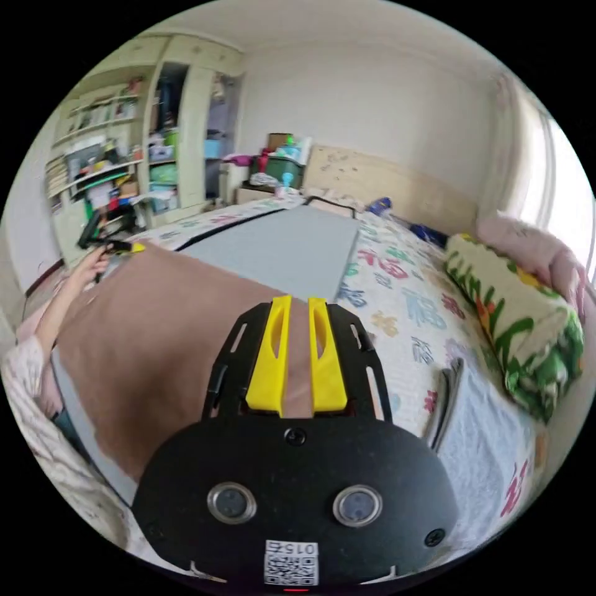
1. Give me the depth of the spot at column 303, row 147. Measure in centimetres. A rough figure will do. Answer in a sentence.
Looking through the camera, the spot at column 303, row 147 is about 210cm away.
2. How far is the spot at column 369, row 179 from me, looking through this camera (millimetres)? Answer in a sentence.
The estimated depth of the spot at column 369, row 179 from the camera is 2095mm.
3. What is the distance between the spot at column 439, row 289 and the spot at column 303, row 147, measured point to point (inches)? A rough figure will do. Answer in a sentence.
The estimated distance from the spot at column 303, row 147 to the spot at column 439, row 289 is 110in.
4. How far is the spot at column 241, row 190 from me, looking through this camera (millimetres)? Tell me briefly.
The spot at column 241, row 190 sits 2183mm from the camera.
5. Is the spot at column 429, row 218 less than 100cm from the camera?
Nope
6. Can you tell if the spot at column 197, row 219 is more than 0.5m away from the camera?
Yep
